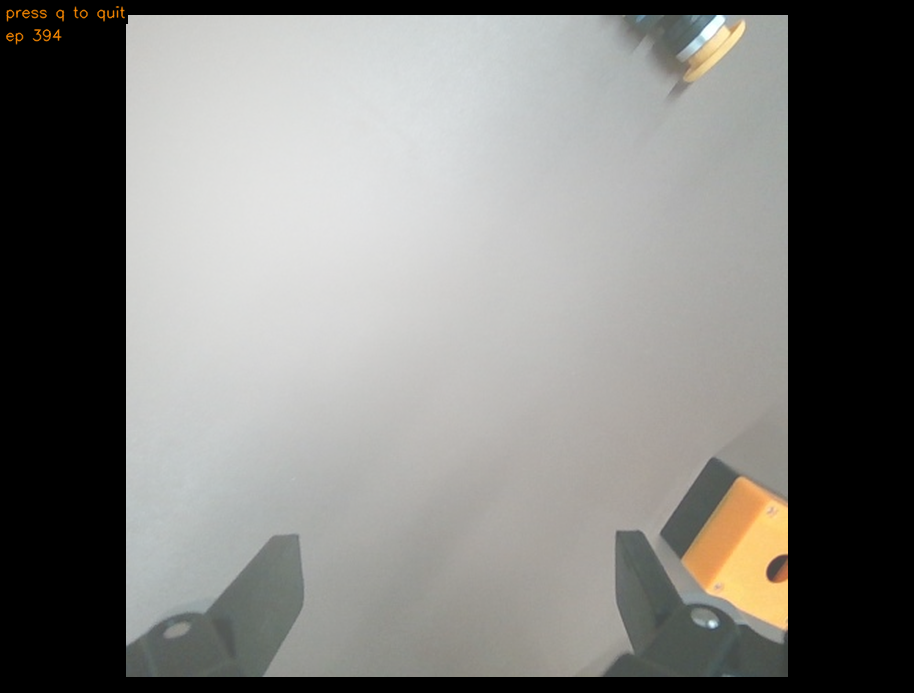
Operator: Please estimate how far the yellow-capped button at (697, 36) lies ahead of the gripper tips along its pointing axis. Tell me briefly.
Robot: Roughly 139 millimetres ahead of the tips.
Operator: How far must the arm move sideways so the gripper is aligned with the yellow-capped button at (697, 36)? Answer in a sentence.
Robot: It comes to 120 millimetres to the right.
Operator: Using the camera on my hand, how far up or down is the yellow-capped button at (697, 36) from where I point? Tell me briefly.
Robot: Approximately 210 millimetres up.
